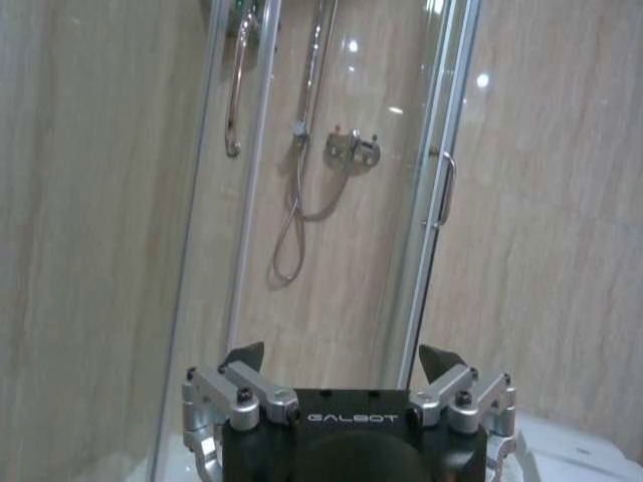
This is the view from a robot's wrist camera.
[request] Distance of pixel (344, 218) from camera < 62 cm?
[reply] no
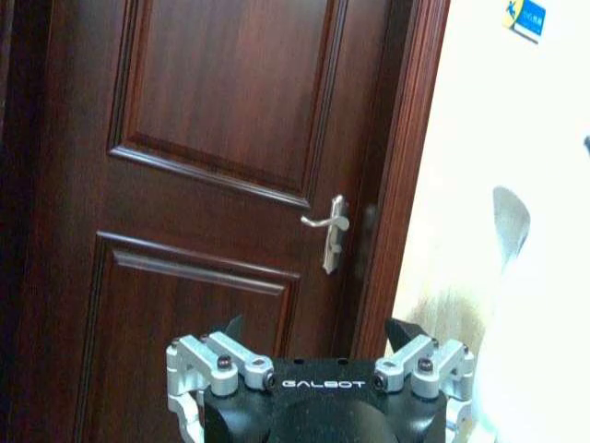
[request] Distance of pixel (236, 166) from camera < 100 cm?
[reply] yes
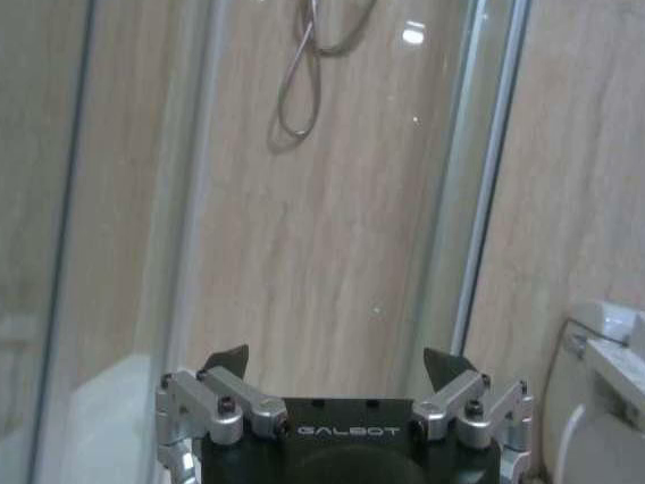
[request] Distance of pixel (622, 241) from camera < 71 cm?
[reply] no
